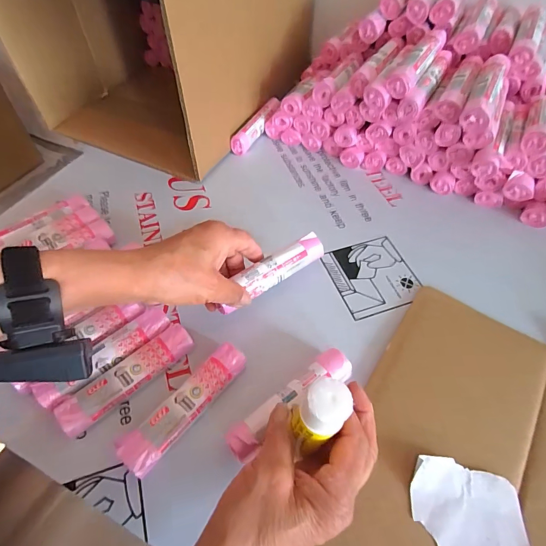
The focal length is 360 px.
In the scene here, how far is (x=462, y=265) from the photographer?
0.42 metres

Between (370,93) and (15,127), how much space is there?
3.450 feet

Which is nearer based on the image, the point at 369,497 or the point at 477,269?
the point at 369,497

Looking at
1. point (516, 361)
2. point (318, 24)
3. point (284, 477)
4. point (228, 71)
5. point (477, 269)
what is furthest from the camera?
point (318, 24)

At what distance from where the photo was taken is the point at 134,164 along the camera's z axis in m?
0.52

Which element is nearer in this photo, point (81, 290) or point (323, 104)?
point (81, 290)

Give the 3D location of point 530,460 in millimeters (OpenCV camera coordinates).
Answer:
(204, 149, 286)

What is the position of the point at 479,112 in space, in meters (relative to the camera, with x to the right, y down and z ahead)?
(0.218, -0.170, 0.381)

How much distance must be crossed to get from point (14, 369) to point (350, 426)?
9.22 inches

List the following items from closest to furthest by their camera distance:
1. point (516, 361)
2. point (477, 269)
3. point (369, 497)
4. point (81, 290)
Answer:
point (81, 290), point (369, 497), point (516, 361), point (477, 269)

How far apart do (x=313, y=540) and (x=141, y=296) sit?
0.619ft

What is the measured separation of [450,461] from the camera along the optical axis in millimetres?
280

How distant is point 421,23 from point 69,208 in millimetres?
503

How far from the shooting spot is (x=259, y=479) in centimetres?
21.1

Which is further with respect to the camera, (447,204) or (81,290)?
(447,204)

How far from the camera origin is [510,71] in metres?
0.46

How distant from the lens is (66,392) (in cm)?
30.0

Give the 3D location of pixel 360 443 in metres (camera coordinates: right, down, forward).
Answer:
(0.056, 0.108, 0.228)

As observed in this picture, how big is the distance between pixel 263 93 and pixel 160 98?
0.19m

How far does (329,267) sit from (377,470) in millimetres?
206

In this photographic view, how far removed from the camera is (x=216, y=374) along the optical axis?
1.008 ft

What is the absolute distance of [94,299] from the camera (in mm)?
253

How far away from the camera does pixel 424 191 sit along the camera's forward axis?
0.49 meters
